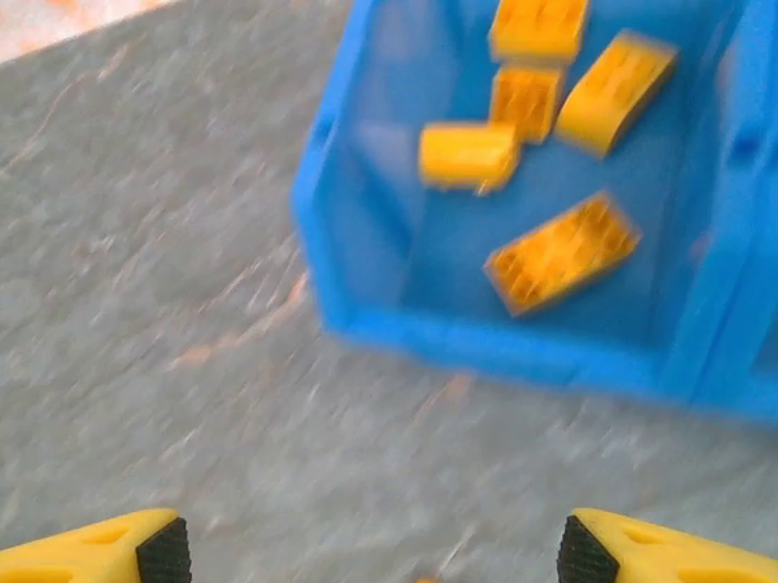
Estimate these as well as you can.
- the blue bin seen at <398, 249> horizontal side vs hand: right
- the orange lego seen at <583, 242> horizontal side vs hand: right
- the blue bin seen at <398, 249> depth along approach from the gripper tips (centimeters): 21
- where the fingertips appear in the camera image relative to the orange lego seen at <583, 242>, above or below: below
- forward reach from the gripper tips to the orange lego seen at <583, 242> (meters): 0.18
